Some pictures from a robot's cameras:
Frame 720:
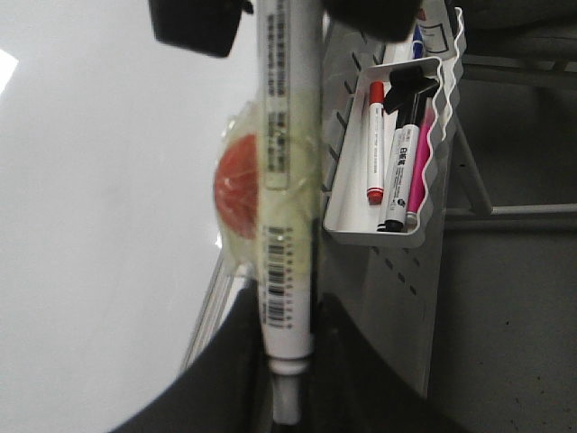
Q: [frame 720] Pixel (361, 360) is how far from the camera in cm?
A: The camera sees pixel (361, 360) at a depth of 8.2 cm.
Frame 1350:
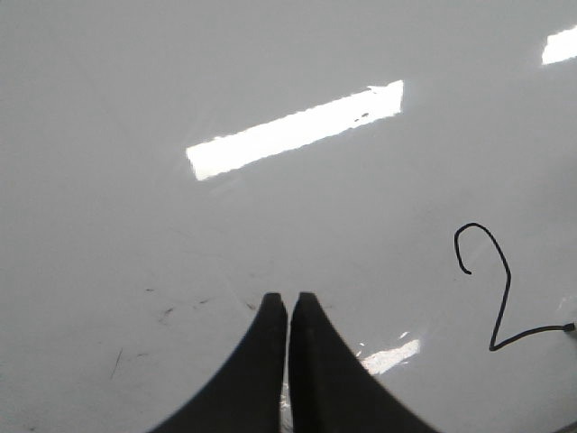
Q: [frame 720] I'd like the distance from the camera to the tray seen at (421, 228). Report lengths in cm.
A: The distance between the lens and the tray seen at (421, 228) is 36.4 cm.
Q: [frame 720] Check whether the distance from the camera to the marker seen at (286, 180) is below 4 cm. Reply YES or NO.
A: NO
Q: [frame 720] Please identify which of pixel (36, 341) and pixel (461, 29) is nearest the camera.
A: Comparing pixel (36, 341) with pixel (461, 29), the nearer to the camera is pixel (36, 341).
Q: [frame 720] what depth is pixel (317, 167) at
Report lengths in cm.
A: Pixel (317, 167) sits 8.9 cm from the camera.
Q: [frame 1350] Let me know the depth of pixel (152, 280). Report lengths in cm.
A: The estimated depth of pixel (152, 280) from the camera is 28.3 cm.
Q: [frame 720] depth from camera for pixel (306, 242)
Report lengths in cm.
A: The range from the camera to pixel (306, 242) is 9.0 cm.
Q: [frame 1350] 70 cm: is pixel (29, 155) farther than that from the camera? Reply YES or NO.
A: NO
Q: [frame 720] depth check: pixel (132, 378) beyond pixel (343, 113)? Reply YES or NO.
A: NO
